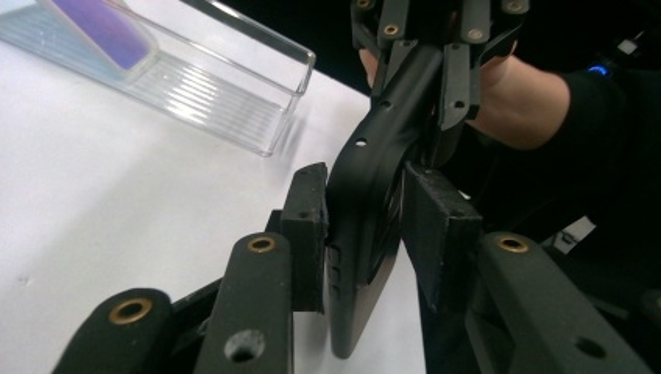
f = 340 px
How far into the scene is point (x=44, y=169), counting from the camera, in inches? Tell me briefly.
Close to 8.4 in.

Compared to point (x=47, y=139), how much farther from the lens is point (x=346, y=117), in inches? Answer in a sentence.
My estimate is 8.3 in.

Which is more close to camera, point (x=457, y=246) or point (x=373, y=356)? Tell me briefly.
Point (x=457, y=246), I think.

